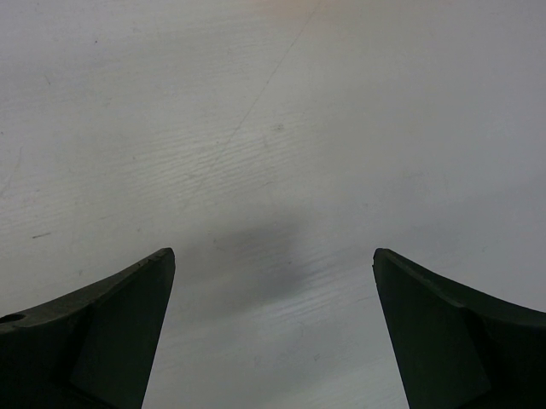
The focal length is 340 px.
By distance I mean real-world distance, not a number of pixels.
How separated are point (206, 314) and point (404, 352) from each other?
123mm

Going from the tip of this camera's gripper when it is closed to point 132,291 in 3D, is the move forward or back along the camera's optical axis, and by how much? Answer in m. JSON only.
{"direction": "back", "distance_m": 0.044}

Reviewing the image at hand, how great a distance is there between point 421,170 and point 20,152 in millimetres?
241

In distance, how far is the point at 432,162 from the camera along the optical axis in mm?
226

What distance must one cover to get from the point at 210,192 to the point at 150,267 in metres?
0.086

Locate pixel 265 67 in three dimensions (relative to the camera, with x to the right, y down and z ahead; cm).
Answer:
(-0.9, -8.7, 20.5)

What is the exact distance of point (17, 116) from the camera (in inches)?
7.10

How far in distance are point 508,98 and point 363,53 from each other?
112 millimetres

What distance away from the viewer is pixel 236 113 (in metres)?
0.203

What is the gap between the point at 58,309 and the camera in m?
0.081

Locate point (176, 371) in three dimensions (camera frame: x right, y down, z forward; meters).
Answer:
(-0.061, 0.096, 0.197)

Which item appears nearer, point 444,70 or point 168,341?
point 168,341

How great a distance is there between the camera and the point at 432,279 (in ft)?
0.338

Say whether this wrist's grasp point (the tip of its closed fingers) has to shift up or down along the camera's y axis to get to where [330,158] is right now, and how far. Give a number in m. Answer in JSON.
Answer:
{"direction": "up", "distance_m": 0.051}

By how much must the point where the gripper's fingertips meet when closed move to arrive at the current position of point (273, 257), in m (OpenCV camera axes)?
(-0.003, 0.012, 0.058)

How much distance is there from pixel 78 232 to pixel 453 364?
189 mm

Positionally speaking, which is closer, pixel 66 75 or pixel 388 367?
pixel 66 75

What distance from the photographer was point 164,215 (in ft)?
0.641

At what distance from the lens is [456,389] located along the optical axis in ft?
0.269

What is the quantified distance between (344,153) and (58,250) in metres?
0.177

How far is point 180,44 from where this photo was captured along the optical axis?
0.642 ft

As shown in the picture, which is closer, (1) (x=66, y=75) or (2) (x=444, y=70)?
(1) (x=66, y=75)

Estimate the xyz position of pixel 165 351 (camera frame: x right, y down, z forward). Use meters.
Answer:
(-0.067, 0.083, 0.196)

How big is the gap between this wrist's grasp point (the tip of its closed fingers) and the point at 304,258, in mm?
65

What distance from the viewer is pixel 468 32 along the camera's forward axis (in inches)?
8.99
